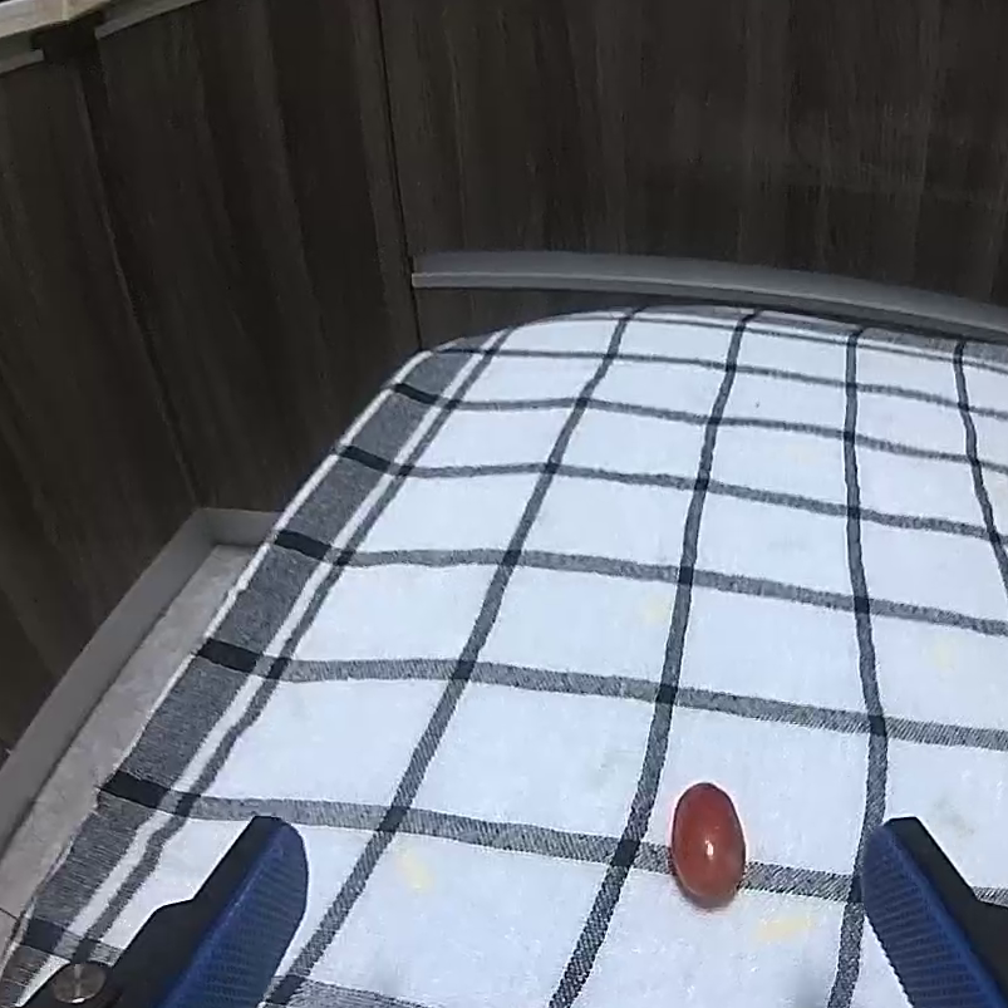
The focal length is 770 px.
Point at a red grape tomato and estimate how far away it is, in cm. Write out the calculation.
Pixel: (706, 841)
Edge pixels: (669, 846), (746, 846)
Apparent size = 746 − 669 = 77 px
Physical size ≈ 1.8 cm
Distance from the camera = focal length × physical size ÷ apparent size = 770 × 1.8 ÷ 77 = 18.0 cm
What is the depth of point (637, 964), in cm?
16.6
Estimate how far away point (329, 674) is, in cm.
23.1
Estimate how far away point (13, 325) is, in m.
0.589
